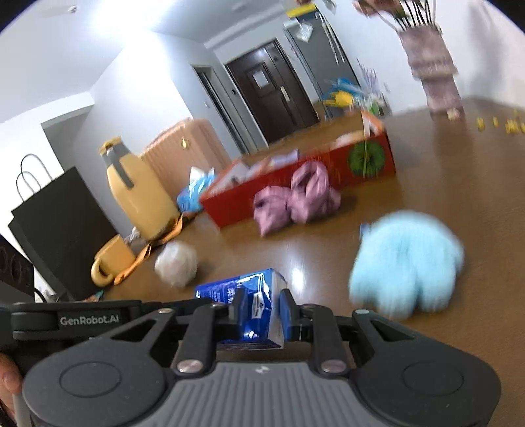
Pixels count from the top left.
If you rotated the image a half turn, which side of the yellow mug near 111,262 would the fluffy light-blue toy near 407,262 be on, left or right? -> Left
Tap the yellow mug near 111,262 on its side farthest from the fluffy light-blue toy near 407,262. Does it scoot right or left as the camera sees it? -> Right
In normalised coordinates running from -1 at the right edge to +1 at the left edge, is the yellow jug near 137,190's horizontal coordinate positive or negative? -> Positive
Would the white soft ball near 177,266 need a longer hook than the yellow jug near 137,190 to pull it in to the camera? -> No
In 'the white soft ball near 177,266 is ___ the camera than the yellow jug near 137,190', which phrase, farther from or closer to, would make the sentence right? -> Closer to
